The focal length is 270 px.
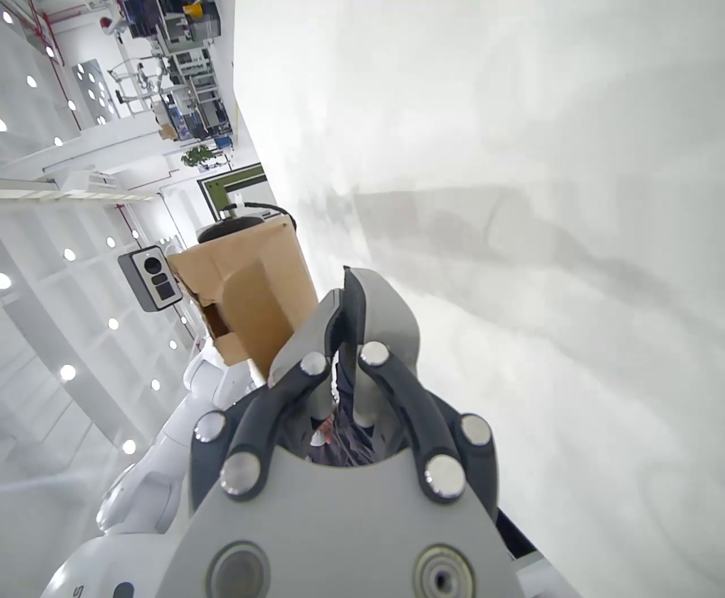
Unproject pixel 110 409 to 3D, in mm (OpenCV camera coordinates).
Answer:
(-4048, 2111, 4177)

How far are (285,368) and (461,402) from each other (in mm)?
211

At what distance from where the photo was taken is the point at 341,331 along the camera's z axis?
0.110m

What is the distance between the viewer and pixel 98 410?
4.120m

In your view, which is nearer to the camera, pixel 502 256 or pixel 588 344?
pixel 588 344

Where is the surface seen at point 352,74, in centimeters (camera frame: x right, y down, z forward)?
(-0.2, -13.9, 17.5)

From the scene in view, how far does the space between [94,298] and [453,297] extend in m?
6.597

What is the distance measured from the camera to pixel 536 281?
4.56 inches

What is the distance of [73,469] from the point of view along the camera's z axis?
3.350 metres

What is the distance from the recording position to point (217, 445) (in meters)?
0.063

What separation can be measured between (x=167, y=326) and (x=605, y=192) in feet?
25.787

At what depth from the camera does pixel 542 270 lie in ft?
0.363

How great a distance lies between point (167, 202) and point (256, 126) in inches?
275.32

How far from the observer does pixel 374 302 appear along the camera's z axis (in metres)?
0.098

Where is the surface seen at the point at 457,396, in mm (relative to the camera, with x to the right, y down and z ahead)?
(94, 105, 242)

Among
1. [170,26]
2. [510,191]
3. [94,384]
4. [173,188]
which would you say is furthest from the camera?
[173,188]

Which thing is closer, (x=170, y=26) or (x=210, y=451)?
(x=210, y=451)

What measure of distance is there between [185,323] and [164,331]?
87.9cm

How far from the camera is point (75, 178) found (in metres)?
4.179

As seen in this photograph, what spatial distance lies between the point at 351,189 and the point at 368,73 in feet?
0.356

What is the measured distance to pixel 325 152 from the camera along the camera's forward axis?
11.05 inches

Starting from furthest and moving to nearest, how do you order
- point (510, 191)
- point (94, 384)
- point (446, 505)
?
point (94, 384), point (510, 191), point (446, 505)

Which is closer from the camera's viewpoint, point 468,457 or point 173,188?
point 468,457
